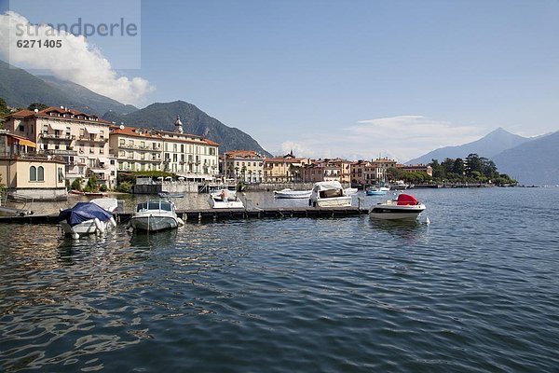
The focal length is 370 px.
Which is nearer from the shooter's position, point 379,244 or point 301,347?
point 301,347

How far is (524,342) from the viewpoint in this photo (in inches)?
362

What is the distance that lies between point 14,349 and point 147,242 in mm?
15576

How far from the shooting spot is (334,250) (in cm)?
2134

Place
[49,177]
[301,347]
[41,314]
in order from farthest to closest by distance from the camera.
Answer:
1. [49,177]
2. [41,314]
3. [301,347]

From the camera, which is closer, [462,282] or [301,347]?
[301,347]

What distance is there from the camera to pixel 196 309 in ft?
37.0

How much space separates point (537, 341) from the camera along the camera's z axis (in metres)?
9.26

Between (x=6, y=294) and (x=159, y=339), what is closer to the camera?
(x=159, y=339)

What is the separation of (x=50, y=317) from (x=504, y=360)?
1164cm

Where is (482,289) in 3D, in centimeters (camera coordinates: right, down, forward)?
(739, 376, 1365)

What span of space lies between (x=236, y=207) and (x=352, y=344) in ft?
117

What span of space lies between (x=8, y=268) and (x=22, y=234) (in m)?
11.9

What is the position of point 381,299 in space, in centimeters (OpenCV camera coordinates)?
(333, 370, 1223)

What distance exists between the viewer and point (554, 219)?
39.9 metres

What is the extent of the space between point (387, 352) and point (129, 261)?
13.8 metres

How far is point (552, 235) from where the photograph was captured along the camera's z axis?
92.7 feet

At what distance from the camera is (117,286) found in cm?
1366

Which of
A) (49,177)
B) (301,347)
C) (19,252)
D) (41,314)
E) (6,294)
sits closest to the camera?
(301,347)

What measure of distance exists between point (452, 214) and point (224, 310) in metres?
42.1

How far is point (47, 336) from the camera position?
365 inches

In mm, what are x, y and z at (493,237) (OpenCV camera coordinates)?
(15527, 3687, 27172)

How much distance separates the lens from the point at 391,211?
36531 millimetres
